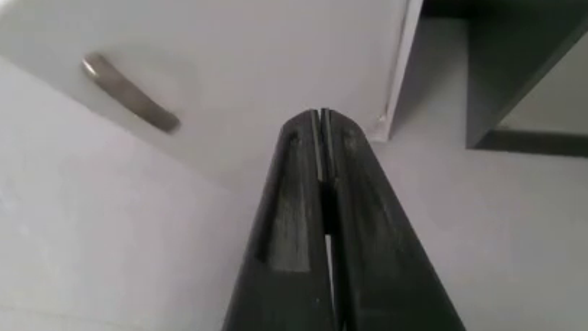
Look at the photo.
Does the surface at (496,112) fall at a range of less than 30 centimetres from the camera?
No

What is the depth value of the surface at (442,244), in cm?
Depth: 99 centimetres.

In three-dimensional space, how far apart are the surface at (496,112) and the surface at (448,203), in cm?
About 27 centimetres apart.

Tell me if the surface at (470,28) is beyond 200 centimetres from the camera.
No

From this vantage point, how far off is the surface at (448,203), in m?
Roughly 1.00 metres from the viewpoint.

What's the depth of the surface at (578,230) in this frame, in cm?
I'd estimate 95 centimetres.

